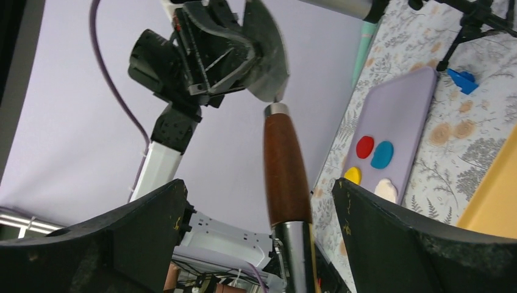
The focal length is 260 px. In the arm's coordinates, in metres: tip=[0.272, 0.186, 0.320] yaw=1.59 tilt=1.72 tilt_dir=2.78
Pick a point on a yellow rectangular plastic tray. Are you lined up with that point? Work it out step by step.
Yellow rectangular plastic tray: pixel (489, 217)
Going straight down, the gripper lands at: (267, 184)
Offset right in the image ≈ -0.022 m (measured parallel to the ground, though from here the point appears right of the landing spot)
Offset up in the image ≈ 0.125 m (measured parallel to the ground, though from here the point appears below the landing spot)
Image right, in the arm's axes = (cos(yaw), sin(yaw)) = (cos(1.59), sin(1.59)) = (-0.019, 1.000)
Image up, in the arm's axes = (-sin(yaw), cos(yaw)) = (-1.000, -0.019)
Move = offset right * image right + offset up * image up = -0.022 * (-0.019, 1.000) + 0.125 * (-1.000, -0.019) = (-0.125, -0.024) m
New position = tip + move = (0.272, 0.186) + (-0.125, -0.024) = (0.147, 0.162) m
Distance to move = sqrt((-0.125)^2 + (-0.024)^2) = 0.127 m
Lined up (within 0.02 m)? 0.127 >= 0.02, so no
